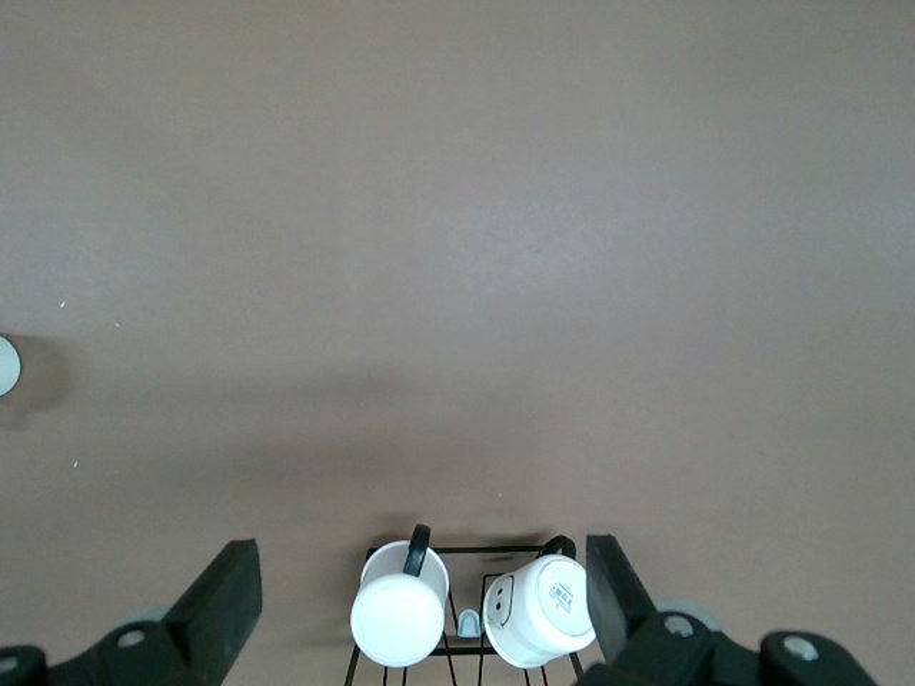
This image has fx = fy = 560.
Prompt: Sideways and up-down adjustment to point the claw at the cup seen at (x=398, y=608) in inches?
Response: 1.7 inches to the left / 8.4 inches down

Prompt: How much farther forward along the approach axis is the cup seen at (x=398, y=608) than the fingertips in inches?
Response: approx. 12.1 inches

